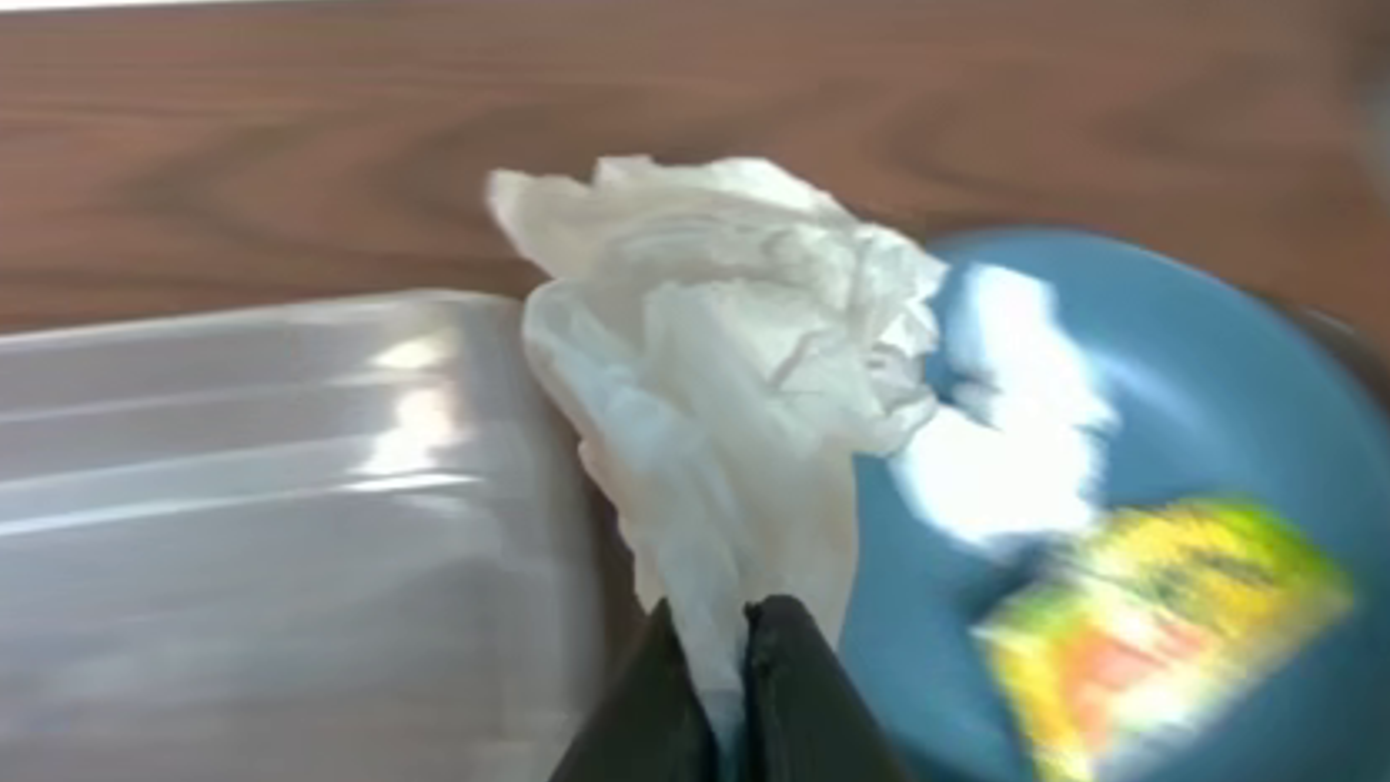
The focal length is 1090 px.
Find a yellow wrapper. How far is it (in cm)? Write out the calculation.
Location: (1191, 596)
Opposite edges: (1077, 552), (1218, 712)
Apparent span = √((1218 - 1077)² + (712 - 552)²) = 213 px
Real span ≈ 6.2 cm
Depth = focal length × real span / apparent span = 1090 × 6.2 / 213 = 31.7 cm
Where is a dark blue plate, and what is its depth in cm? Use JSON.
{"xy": [1318, 780], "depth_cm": 30.2}
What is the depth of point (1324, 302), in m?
0.425
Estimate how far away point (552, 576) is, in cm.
33.9
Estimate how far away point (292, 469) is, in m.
0.351
